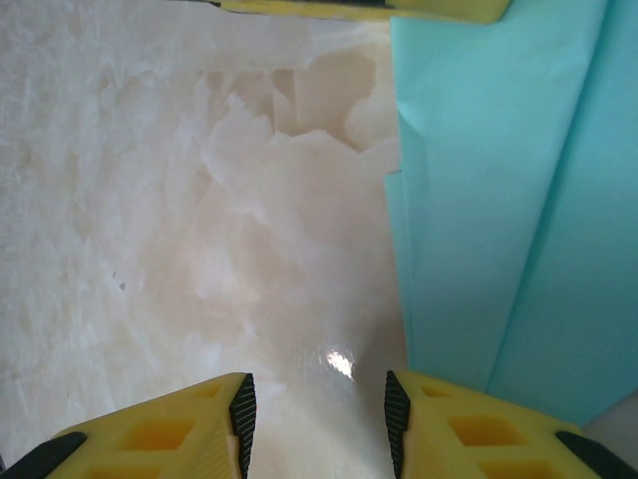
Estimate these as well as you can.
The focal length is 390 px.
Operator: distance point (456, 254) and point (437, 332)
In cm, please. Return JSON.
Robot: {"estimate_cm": 1.9}
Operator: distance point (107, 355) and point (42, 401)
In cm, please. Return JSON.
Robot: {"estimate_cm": 8.8}
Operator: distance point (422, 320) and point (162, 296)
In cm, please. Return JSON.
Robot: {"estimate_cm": 11.2}
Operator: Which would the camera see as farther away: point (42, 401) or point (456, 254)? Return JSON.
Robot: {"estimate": "point (42, 401)"}
